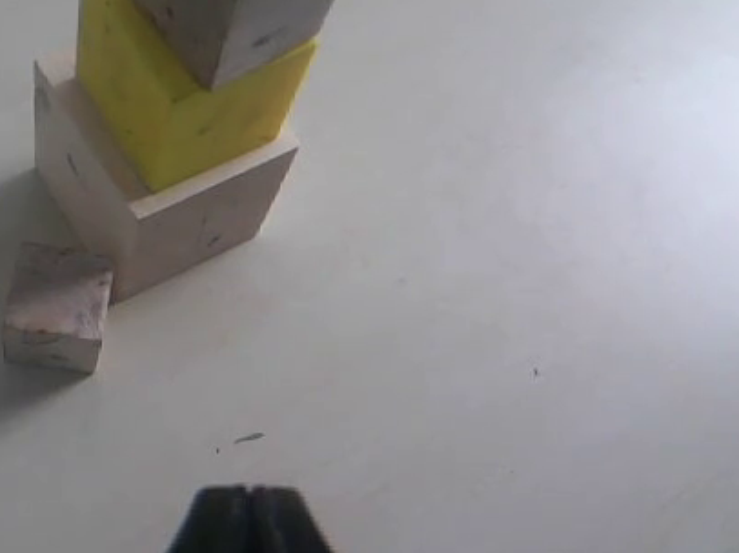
Question: If the yellow cube near (175, 128) and the small cube near (59, 293) swapped places, on which side of the yellow cube near (175, 128) would the small cube near (59, 293) then be in the image, left or right?
Answer: right

Question: In the camera image, the yellow cube near (175, 128) is present on which side of the small cube near (59, 293): left or right?
Answer: right

